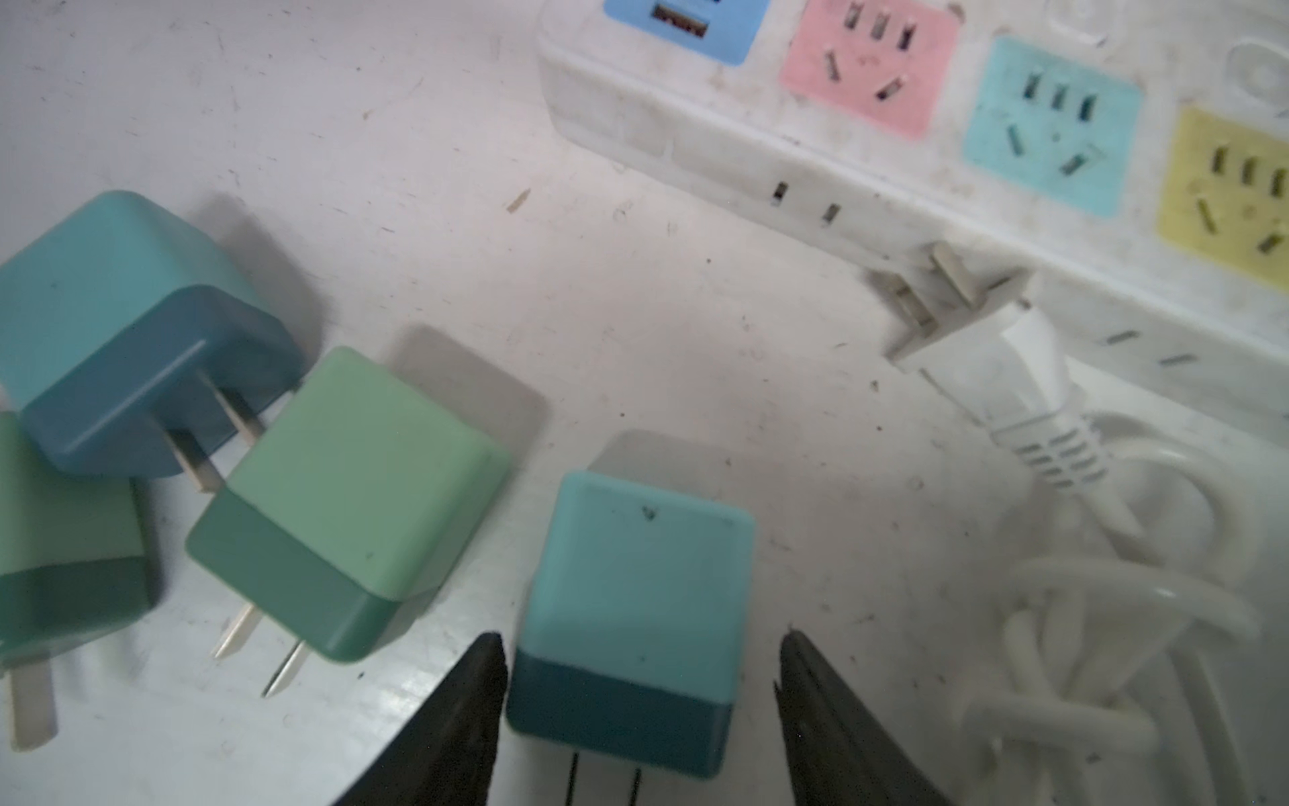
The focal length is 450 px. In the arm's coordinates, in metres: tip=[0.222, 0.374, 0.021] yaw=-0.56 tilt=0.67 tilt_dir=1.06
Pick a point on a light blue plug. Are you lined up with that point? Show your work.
Light blue plug: at (638, 579)
Where the gripper would land if lowered vertically: (637, 654)
Gap right in the picture ≈ 0.001 m
Gap up in the picture ≈ 0.017 m
Picture right, in the arm's axes = (cos(yaw), sin(yaw)) = (cos(-0.56), sin(-0.56)) = (0.847, -0.531)
Picture up, in the arm's axes = (-sin(yaw), cos(yaw)) = (0.531, 0.847)
Move = gap right × picture right + gap up × picture up = 0.001 × (0.847, -0.531) + 0.017 × (0.531, 0.847) = (0.010, 0.014) m
Target = tip + move = (0.222, 0.374) + (0.010, 0.014) = (0.232, 0.388) m
Distance to move = √(0.010² + 0.014²) = 0.017 m
Lined up (within 0.02 m)? 0.017 < 0.02, so yes
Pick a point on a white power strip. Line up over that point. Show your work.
White power strip: at (907, 160)
Where the gripper would land if lowered vertically: (637, 654)
Gap right in the picture ≈ 0.059 m
Gap up in the picture ≈ 0.096 m
Picture right, in the arm's axes = (cos(yaw), sin(yaw)) = (cos(-0.56), sin(-0.56)) = (0.847, -0.531)
Picture up, in the arm's axes = (-sin(yaw), cos(yaw)) = (0.531, 0.847)
Move = gap right × picture right + gap up × picture up = 0.059 × (0.847, -0.531) + 0.096 × (0.531, 0.847) = (0.101, 0.050) m
Target = tip + move = (0.222, 0.374) + (0.101, 0.050) = (0.323, 0.424) m
Distance to move = √(0.101² + 0.050²) = 0.113 m
Lined up already (within 0.02 m)? 0.113 ≥ 0.02, so no
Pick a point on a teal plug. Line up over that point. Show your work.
Teal plug: at (126, 314)
Where the gripper would land if lowered vertically: (637, 654)
Gap right in the picture ≈ -0.101 m
Gap up in the picture ≈ 0.064 m
Picture right, in the arm's axes = (cos(yaw), sin(yaw)) = (cos(-0.56), sin(-0.56)) = (0.847, -0.531)
Picture up, in the arm's axes = (-sin(yaw), cos(yaw)) = (0.531, 0.847)
Move = gap right × picture right + gap up × picture up = -0.101 × (0.847, -0.531) + 0.064 × (0.531, 0.847) = (-0.052, 0.108) m
Target = tip + move = (0.222, 0.374) + (-0.052, 0.108) = (0.170, 0.482) m
Distance to move = √((-0.052)² + 0.108²) = 0.120 m
Lined up already (within 0.02 m)? 0.120 ≥ 0.02, so no
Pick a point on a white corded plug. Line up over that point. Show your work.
White corded plug: at (977, 350)
Where the gripper would land if lowered vertically: (637, 654)
Gap right in the picture ≈ 0.074 m
Gap up in the picture ≈ 0.058 m
Picture right, in the arm's axes = (cos(yaw), sin(yaw)) = (cos(-0.56), sin(-0.56)) = (0.847, -0.531)
Picture up, in the arm's axes = (-sin(yaw), cos(yaw)) = (0.531, 0.847)
Move = gap right × picture right + gap up × picture up = 0.074 × (0.847, -0.531) + 0.058 × (0.531, 0.847) = (0.093, 0.010) m
Target = tip + move = (0.222, 0.374) + (0.093, 0.010) = (0.315, 0.384) m
Distance to move = √(0.093² + 0.010²) = 0.094 m
Lined up already (within 0.02 m)? 0.094 ≥ 0.02, so no
